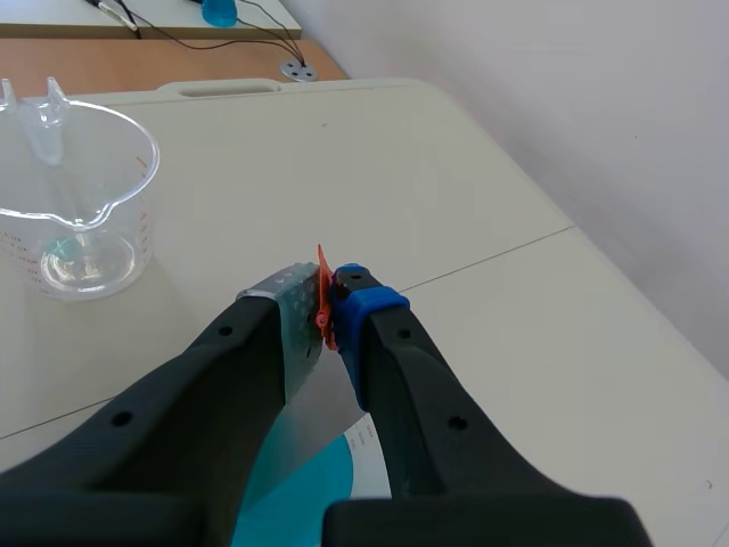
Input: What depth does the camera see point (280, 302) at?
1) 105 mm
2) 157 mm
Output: 1
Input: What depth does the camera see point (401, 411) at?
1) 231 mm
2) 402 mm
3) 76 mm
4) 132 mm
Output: 3
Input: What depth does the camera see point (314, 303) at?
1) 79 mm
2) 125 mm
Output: 2
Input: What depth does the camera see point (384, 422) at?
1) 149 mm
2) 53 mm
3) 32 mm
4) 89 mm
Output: 4
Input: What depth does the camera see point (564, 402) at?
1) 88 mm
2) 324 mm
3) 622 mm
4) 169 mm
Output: 2
